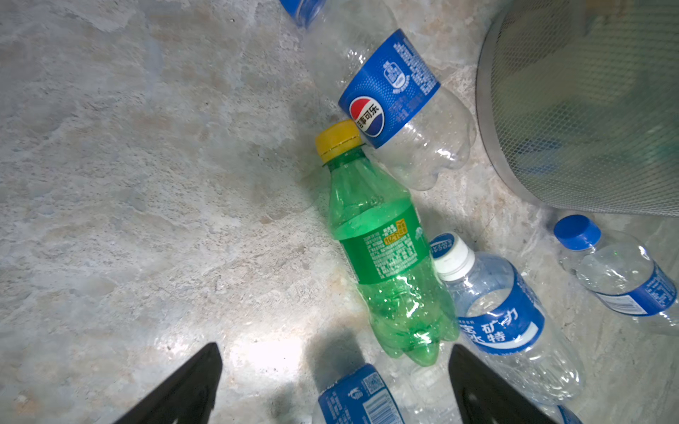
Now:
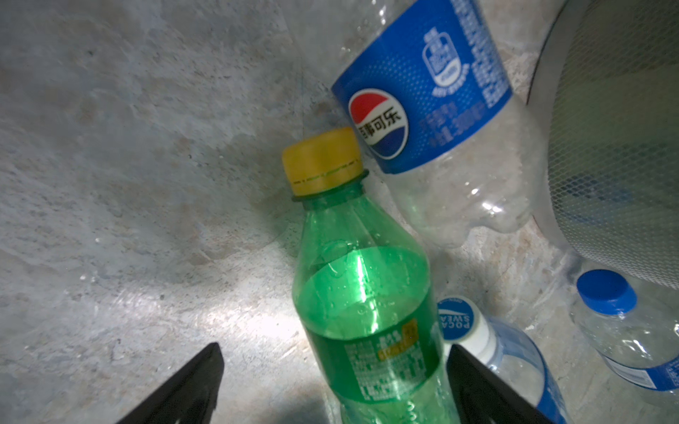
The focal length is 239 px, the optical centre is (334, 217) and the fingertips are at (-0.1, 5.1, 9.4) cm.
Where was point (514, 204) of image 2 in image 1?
[454, 148]
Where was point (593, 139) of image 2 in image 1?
[522, 111]
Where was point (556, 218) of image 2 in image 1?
[516, 175]
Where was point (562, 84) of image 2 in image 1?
[493, 81]
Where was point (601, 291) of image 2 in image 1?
[571, 230]
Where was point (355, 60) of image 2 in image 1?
[349, 84]
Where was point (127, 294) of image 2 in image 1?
[224, 244]
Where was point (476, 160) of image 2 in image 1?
[425, 126]
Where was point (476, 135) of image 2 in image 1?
[421, 110]
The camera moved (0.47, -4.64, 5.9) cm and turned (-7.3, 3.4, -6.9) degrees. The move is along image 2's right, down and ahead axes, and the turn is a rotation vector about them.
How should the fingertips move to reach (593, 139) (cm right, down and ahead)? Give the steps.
Same point in image 1: (522, 111)
Lens distortion: small
With the camera's turn undone = (522, 111) rotated by (7.3, -3.4, 6.9) degrees = (523, 102)
Parallax in x = 523 - 593 = -70 px
Pixels from centre = 523 - 334 = 189 px
Depth = (focal length * move right - pixels from centre * move ahead) / parallax = (239 * 0.47 - 189 * 5.9) / (-70) = (112.33 - 1115.1) / (-70) = -1002.77 / (-70) = 14.3 cm
Right of the camera: about 15.6 cm
Down from the camera: about -4.5 cm
Offset = (right, down, depth) - fingertips = (15.6, -4.5, 14.3) - (-0.1, 5.1, 9.4) = (15.7, -9.6, 4.9) cm
Between the fingers? no
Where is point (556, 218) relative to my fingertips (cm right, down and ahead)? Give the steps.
Same point in image 1: (516, 175)
Lens distortion: small
With the camera's turn undone = (516, 175) rotated by (7.3, -3.4, 6.9) degrees = (504, 167)
Parallax in x = 504 - 556 = -52 px
Pixels from centre = 504 - 334 = 170 px
Depth = (focal length * move right - pixels from centre * move ahead) / parallax = (239 * 0.47 - 170 * 5.9) / (-52) = (112.33 - 1003) / (-52) = -890.67 / (-52) = 17.1 cm
Right of the camera = (x - centre x) * depth / focal length = (556 - 334) * 17.1 / 239 = 15.9 cm
Down from the camera = (y - centre y) * depth / focal length = (218 - 217) * 17.1 / 239 = 0.1 cm
Offset = (right, down, depth) - fingertips = (15.9, 0.1, 17.1) - (-0.1, 5.1, 9.4) = (16.0, -5.0, 7.7) cm
Between the fingers? no
